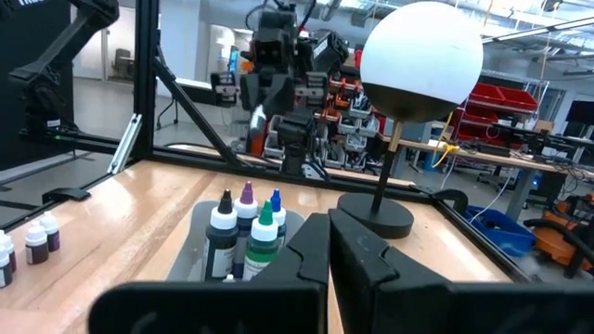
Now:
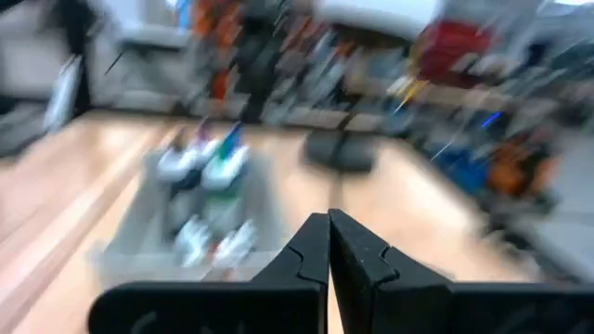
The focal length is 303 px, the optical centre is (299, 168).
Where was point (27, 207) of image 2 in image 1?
[83, 247]
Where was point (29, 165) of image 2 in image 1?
[89, 207]
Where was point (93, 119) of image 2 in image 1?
[145, 167]
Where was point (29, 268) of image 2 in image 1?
[78, 308]
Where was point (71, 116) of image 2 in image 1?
[125, 164]
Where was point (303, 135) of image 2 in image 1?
[339, 197]
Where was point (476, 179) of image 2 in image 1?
[522, 248]
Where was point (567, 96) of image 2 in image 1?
out of view
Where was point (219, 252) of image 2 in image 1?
hidden
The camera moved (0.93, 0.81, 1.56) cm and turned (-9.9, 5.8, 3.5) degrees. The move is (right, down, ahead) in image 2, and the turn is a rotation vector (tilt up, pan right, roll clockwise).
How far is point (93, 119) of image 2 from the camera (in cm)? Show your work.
Same point in image 1: (145, 167)
Lens distortion: small
With the camera's turn undone = (145, 167) rotated by (9.9, -5.8, -3.5) degrees = (100, 124)
Parallax in x = 100 − 93 = 7 px, too small to triangulate
Depth ≈ 61.3 cm
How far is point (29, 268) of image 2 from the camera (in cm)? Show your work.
Same point in image 1: (78, 308)
Lens distortion: small
With the camera's turn undone = (78, 308) rotated by (9.9, -5.8, -3.5) degrees = (53, 271)
Parallax in x = 53 − 29 = 24 px
Pixels from centre = 53 − 299 = -246 px
Depth = (focal length × move right − pixels from centre × move ahead) / parallax = (303 × 0.93 − (-246) × 1.56) / 24 = (281.79 − (-383.76)) / 24 = 665.55 / 24 = 27.7 cm
